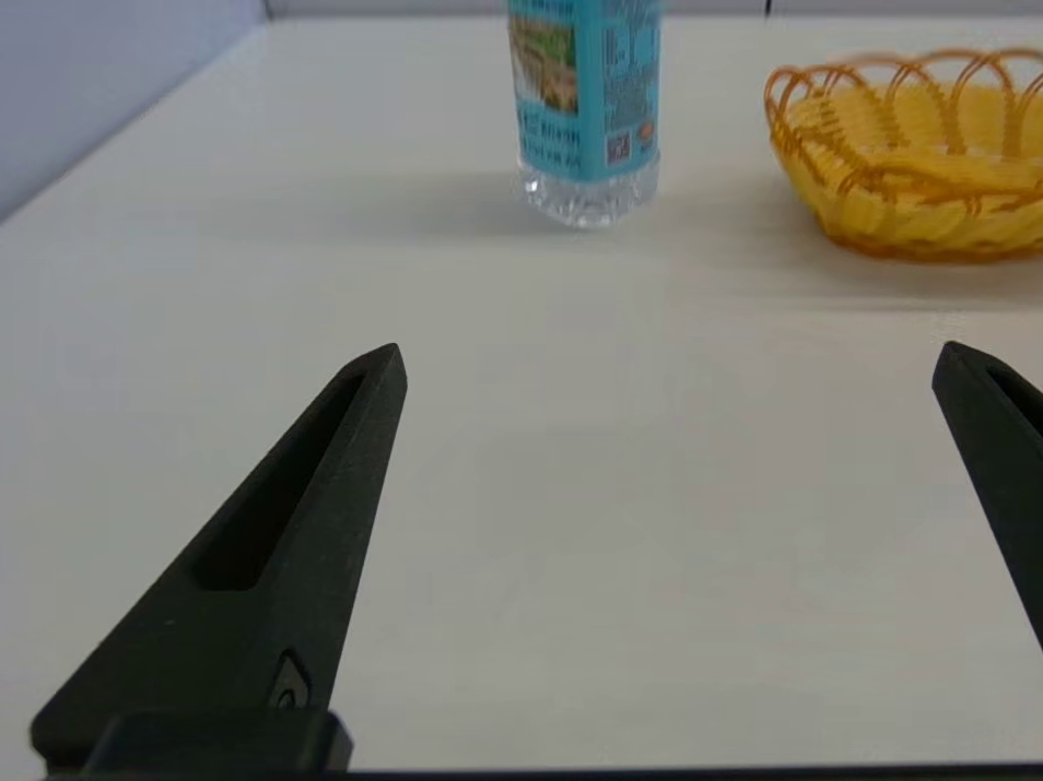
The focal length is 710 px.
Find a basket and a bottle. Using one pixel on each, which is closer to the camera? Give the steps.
Basket: pixel (981, 149), depth ≈ 34.4 cm
Bottle: pixel (585, 105), depth ≈ 28.7 cm
Comparison: 28.7 < 34.4
Closer: bottle
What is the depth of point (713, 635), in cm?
18.4
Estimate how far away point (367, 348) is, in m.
0.27
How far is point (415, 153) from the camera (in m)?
0.39
